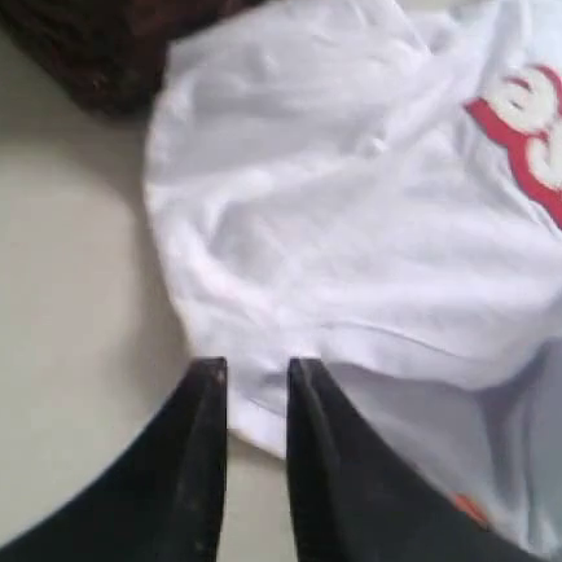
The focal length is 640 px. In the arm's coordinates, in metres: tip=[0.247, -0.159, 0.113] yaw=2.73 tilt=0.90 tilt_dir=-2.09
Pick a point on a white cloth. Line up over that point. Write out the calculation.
White cloth: pixel (386, 191)
Where the gripper would land: (211, 505)
Offset right in the picture ≈ 0.081 m
Offset up in the picture ≈ 0.146 m
Picture right, in the arm's axes = (cos(yaw), sin(yaw)) = (cos(2.73), sin(2.73)) = (-0.916, 0.400)
Picture up, in the arm's axes = (-sin(yaw), cos(yaw)) = (-0.400, -0.916)
Move = offset right * picture right + offset up * picture up = 0.081 * (-0.916, 0.400) + 0.146 * (-0.400, -0.916) = (-0.133, -0.101) m
Goal = tip + move = (0.247, -0.159) + (-0.133, -0.101) = (0.114, -0.260) m
Length of the move = sqrt((-0.133)^2 + (-0.101)^2) = 0.167 m
Already lined up (within 0.02 m)? 0.167 >= 0.02, so no
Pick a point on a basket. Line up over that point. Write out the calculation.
Basket: pixel (96, 16)
Where the gripper would land: (211, 505)
Offset right in the picture ≈ -0.060 m
Offset up in the picture ≈ 0.189 m
Picture right, in the arm's axes = (cos(yaw), sin(yaw)) = (cos(2.73), sin(2.73)) = (-0.916, 0.400)
Picture up, in the arm's axes = (-sin(yaw), cos(yaw)) = (-0.400, -0.916)
Move = offset right * picture right + offset up * picture up = -0.060 * (-0.916, 0.400) + 0.189 * (-0.400, -0.916) = (-0.021, -0.197) m
Goal = tip + move = (0.247, -0.159) + (-0.021, -0.197) = (0.226, -0.356) m
Length of the move = sqrt((-0.021)^2 + (-0.197)^2) = 0.198 m
Already lined up (within 0.02 m)? 0.198 >= 0.02, so no
